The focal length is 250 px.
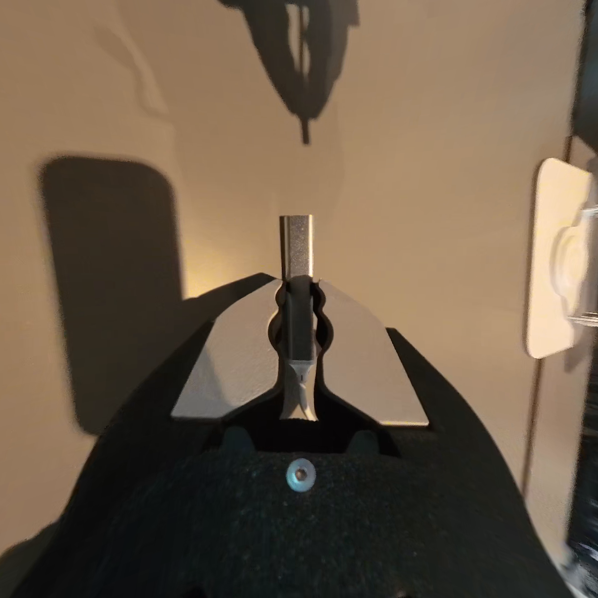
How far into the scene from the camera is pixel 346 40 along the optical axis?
15.4cm

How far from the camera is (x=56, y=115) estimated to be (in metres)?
0.098

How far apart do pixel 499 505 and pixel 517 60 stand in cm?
36.8

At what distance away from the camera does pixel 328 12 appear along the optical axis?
14.7cm

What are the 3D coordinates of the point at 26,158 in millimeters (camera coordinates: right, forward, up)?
(-104, 95, 54)

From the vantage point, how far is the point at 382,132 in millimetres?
173

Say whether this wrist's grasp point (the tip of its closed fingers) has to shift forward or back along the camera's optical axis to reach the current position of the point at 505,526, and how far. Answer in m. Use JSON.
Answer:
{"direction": "back", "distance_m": 0.097}

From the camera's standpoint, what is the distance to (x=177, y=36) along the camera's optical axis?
0.376 ft

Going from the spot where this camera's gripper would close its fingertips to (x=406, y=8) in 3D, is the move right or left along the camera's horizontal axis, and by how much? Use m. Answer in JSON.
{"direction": "right", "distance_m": 0.074}

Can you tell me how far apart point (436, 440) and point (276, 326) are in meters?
0.065

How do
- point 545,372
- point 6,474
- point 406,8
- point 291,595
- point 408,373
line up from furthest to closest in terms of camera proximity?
point 545,372, point 406,8, point 6,474, point 408,373, point 291,595

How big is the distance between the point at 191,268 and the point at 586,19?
540 millimetres

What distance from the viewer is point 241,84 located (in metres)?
0.129

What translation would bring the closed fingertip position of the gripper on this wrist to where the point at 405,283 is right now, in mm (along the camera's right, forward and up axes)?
(81, 50, 4)

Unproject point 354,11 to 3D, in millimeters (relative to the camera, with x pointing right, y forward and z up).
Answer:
(35, 155, 178)

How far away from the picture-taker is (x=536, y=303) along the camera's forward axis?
28.7cm

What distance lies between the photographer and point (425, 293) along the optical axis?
0.675 feet

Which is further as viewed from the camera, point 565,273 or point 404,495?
point 565,273

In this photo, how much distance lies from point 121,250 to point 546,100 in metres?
0.424

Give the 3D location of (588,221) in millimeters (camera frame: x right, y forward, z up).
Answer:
(386, 334, 104)

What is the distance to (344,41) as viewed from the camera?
6.05 inches

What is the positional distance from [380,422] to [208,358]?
5.4cm

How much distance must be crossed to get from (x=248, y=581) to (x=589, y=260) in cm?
53.1

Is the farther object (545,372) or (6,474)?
(545,372)

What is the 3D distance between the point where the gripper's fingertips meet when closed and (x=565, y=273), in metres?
0.353

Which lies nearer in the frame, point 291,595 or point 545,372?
point 291,595

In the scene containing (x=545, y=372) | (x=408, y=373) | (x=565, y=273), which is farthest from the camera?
(x=545, y=372)
